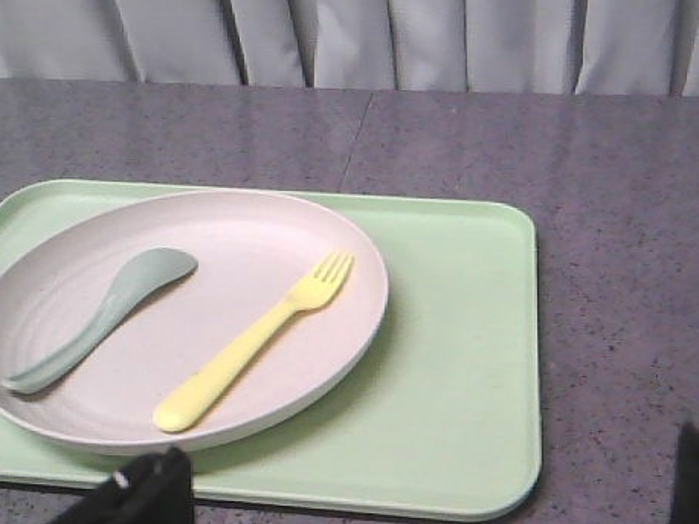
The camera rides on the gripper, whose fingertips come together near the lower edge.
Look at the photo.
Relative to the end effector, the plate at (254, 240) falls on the left.
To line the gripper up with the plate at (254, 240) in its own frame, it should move 0.113 m to the left and 0.072 m down.
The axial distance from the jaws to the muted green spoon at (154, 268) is 0.342 m.
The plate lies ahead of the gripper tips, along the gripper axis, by 0.387 m.
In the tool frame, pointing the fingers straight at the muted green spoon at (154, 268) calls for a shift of 0.165 m to the left and 0.076 m down.
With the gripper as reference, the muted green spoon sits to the left.
